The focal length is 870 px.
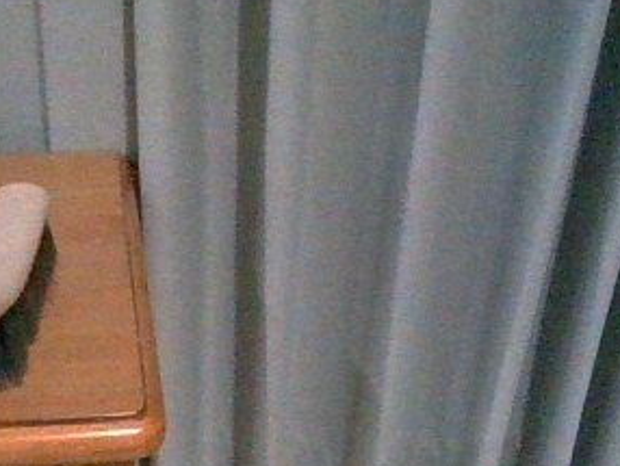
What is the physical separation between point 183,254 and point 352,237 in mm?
178

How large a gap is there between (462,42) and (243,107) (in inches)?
7.90

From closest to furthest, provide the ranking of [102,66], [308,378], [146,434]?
[146,434] → [102,66] → [308,378]

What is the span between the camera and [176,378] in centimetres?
88.2

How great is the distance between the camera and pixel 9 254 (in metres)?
0.447

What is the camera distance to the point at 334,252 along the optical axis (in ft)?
2.938

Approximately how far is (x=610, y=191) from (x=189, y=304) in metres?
0.423

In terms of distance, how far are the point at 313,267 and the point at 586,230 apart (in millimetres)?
276

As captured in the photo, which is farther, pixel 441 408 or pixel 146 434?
pixel 441 408

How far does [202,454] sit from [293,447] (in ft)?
0.361

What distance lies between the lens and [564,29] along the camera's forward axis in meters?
0.798

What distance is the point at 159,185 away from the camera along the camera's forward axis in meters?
0.769

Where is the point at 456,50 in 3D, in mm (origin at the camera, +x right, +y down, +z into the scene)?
(123, -155, 791)

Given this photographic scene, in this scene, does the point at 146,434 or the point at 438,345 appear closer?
the point at 146,434

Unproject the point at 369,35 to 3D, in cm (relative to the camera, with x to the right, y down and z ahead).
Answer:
(5.1, -17.5, 81.4)

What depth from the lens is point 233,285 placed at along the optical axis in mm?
883

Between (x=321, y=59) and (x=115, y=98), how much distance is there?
18.8 centimetres

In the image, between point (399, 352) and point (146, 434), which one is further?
point (399, 352)

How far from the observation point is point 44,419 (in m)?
0.410

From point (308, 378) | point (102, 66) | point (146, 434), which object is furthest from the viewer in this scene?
point (308, 378)

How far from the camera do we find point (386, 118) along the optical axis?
2.727 feet

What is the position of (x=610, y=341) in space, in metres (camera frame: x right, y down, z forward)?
(0.339, 0.126, 1.025)

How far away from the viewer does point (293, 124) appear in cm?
77.8
